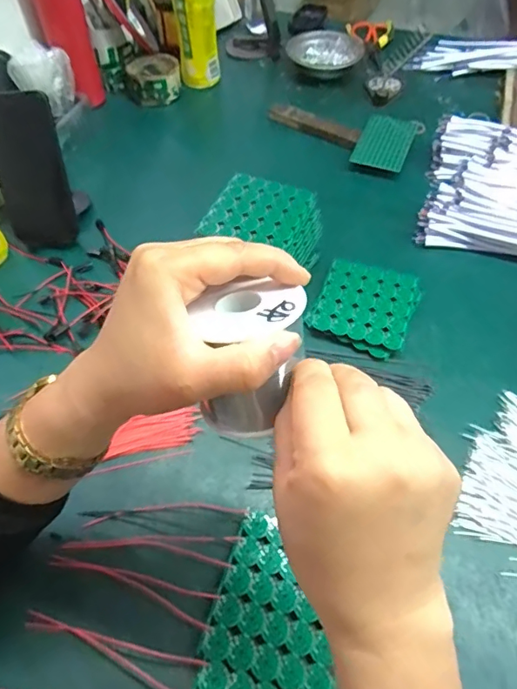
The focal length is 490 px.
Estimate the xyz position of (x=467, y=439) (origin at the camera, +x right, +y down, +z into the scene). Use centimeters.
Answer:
(18.9, 8.6, 44.8)

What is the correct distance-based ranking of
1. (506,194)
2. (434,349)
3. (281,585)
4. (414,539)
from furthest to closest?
(506,194)
(434,349)
(281,585)
(414,539)

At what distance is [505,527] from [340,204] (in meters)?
0.43

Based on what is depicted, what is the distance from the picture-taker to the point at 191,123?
0.83m

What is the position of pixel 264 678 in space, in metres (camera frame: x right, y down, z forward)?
(0.004, 0.230, 0.339)

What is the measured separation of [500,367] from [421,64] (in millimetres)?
637

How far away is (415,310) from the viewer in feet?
1.75

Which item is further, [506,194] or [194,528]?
[506,194]

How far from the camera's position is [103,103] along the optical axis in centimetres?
81.8

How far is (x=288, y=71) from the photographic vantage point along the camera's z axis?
0.88 meters

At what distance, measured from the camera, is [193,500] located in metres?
0.43

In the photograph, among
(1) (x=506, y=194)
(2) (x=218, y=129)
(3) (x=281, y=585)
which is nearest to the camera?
(3) (x=281, y=585)

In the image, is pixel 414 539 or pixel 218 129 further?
pixel 218 129

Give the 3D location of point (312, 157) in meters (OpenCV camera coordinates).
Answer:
(0.078, -0.272, 0.720)

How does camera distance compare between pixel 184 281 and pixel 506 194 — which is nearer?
pixel 184 281

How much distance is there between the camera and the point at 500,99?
79.8cm

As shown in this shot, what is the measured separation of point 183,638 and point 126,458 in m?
0.15

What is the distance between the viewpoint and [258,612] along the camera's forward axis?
0.36m

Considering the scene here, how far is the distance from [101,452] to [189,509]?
14.4cm

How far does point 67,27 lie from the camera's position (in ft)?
2.39

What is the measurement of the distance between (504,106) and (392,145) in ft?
0.69

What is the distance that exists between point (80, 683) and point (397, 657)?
10.29 inches

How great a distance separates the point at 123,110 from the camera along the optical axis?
2.700 feet
